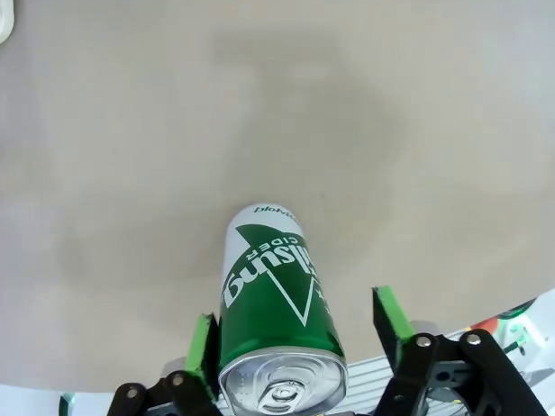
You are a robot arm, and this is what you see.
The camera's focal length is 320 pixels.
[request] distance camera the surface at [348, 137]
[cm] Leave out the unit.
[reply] 20.6
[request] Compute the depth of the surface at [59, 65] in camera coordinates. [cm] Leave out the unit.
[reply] 16.8
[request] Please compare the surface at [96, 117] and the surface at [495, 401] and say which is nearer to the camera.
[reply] surface at [495, 401]
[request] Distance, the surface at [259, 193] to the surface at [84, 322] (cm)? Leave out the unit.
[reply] 20.0
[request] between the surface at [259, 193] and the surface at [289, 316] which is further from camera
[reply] surface at [259, 193]
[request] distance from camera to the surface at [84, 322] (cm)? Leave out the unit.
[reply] 24.6
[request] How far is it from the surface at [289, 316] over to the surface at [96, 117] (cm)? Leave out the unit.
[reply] 17.3
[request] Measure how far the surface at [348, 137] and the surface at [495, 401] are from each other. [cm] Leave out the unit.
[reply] 17.2
